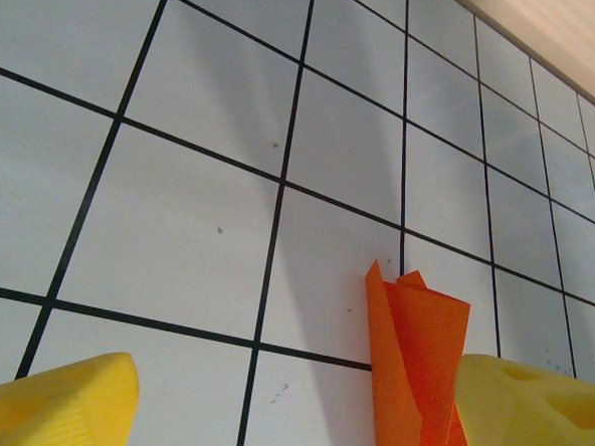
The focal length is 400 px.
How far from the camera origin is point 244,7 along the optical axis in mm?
280

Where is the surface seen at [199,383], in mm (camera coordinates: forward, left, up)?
(189, 47, -77)

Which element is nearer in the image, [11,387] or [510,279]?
[11,387]

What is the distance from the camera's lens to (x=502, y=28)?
0.49m

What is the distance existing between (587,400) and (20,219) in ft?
0.67

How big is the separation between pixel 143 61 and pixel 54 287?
0.442 ft

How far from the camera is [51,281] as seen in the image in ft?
0.56

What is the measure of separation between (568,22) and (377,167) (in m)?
0.38

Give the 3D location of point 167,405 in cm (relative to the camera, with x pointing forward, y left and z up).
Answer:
(17.9, 6.0, -8.4)

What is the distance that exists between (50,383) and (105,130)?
161 millimetres

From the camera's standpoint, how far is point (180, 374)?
18.5 cm

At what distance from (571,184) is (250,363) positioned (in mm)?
427

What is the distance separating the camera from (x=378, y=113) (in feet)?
1.04

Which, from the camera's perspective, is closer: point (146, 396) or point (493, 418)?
point (493, 418)

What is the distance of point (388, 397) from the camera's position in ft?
0.72

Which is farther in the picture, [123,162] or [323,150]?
[323,150]

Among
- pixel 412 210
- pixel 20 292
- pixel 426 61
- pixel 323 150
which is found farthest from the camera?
pixel 426 61

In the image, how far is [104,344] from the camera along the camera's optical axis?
173 mm

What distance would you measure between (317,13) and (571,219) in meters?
0.34

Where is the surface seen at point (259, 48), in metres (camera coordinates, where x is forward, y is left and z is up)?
(0.275, 0.026, 0.120)

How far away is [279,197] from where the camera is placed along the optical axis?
245mm

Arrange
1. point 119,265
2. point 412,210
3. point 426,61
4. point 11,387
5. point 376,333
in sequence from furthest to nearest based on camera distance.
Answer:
point 426,61
point 412,210
point 376,333
point 119,265
point 11,387

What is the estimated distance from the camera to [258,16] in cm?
28.4
